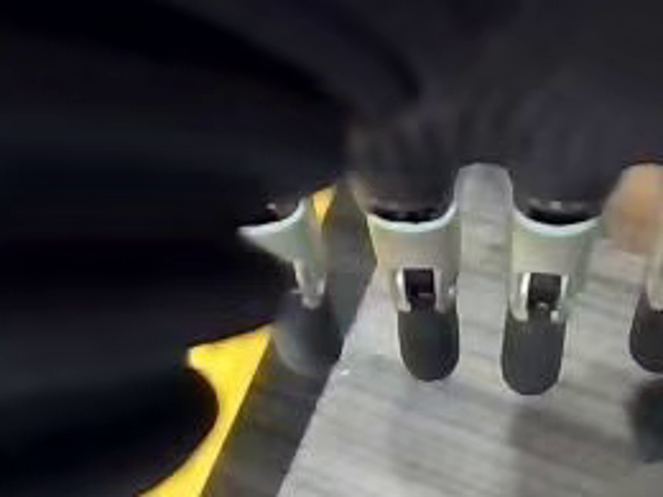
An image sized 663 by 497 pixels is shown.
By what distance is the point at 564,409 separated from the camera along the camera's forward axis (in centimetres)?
59.2

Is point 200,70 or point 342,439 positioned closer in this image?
point 200,70

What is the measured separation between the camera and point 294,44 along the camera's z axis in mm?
65

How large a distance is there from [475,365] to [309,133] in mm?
586

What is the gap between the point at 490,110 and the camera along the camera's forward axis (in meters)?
0.091

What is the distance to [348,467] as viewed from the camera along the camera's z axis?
631mm

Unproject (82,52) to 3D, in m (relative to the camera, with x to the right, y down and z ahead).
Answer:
(-0.015, -0.012, 0.058)

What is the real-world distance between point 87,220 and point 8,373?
0.012m

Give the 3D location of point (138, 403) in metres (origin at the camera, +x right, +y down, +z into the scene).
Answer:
(-0.017, 0.014, 0.072)

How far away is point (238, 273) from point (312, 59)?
19 mm

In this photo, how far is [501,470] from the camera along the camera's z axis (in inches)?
23.22

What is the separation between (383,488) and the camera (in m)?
0.615

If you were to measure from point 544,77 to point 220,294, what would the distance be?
0.138 ft

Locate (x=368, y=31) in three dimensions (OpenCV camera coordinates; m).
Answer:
(0.003, -0.017, 0.068)

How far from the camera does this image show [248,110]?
6.6 centimetres

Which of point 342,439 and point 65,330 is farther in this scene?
point 342,439

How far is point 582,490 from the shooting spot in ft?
1.845

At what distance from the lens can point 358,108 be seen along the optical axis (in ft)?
0.243

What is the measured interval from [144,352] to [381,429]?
58.5cm

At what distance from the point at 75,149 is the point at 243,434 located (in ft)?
2.049
